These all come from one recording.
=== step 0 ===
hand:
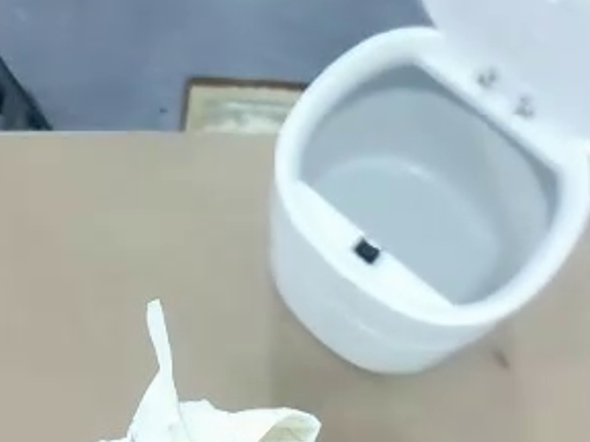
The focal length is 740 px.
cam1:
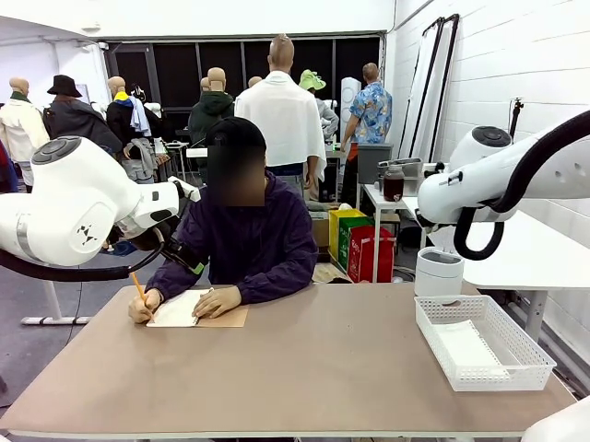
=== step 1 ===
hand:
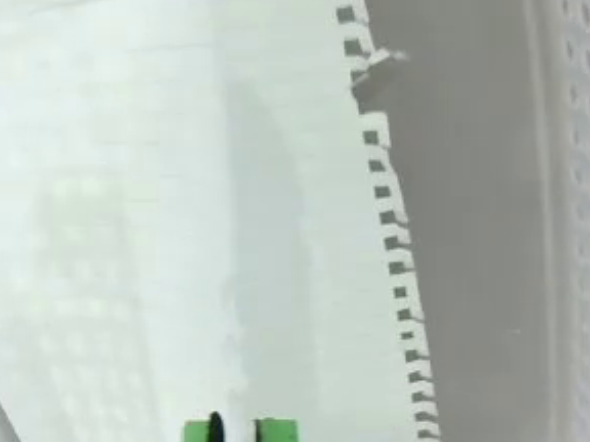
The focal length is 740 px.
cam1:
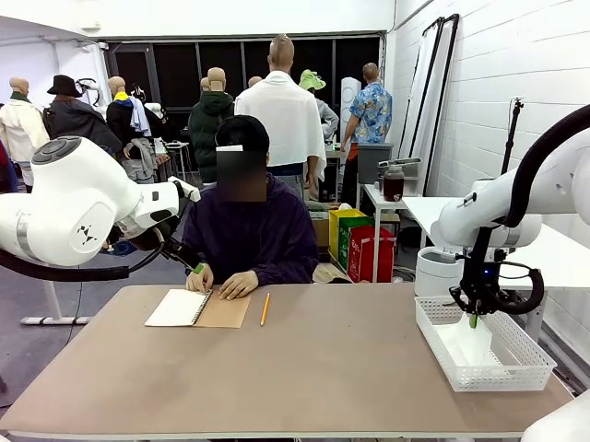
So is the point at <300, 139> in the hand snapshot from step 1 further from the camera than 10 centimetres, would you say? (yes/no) Yes
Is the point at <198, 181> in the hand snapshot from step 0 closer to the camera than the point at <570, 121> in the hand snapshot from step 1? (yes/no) No
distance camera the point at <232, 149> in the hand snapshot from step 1 19.9 centimetres
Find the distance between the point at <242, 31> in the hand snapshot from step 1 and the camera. 18.6 centimetres
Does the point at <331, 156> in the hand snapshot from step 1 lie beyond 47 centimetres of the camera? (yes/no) No
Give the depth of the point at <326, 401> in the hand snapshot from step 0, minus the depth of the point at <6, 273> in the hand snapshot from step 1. 20.2 centimetres
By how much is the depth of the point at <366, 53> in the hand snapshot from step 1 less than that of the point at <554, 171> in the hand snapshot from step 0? 14.3 centimetres
